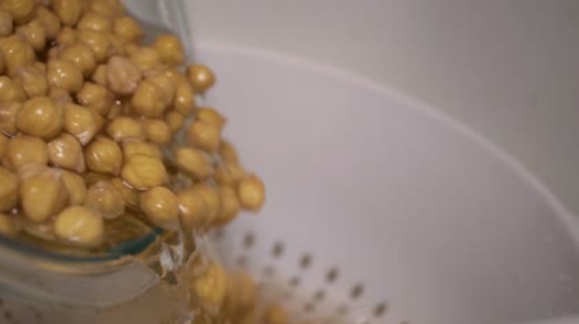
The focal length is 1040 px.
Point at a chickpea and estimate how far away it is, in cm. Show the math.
Position in the image: (43, 195)
Edge pixels: (28, 217), (61, 172)
Apparent span = √((61 - 28)² + (217 - 172)²) = 56 px
Physical span ≈ 1.2 cm
Distance from the camera = focal length × physical span / apparent span = 1040 × 1.2 / 56 = 22.3 cm
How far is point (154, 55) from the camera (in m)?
0.279
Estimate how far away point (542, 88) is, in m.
0.288
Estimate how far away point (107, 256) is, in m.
0.226
